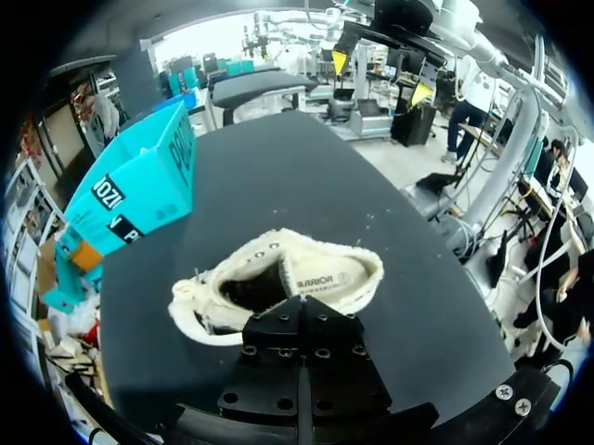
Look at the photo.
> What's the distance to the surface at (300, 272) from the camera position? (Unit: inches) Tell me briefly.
Measured from the camera, the surface at (300, 272) is 9.3 in away.
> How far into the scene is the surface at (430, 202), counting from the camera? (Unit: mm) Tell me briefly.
Relative to the camera, the surface at (430, 202) sits at a depth of 924 mm.
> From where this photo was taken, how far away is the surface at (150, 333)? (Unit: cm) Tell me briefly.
Relative to the camera, the surface at (150, 333) sits at a depth of 20.2 cm.
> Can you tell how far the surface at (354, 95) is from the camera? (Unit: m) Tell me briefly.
Measured from the camera, the surface at (354, 95) is 1.846 m away.
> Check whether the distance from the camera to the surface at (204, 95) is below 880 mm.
no
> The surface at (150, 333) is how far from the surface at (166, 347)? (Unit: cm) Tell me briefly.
Measured in 3D, the distance from the surface at (166, 347) to the surface at (150, 333) is 4.0 cm.
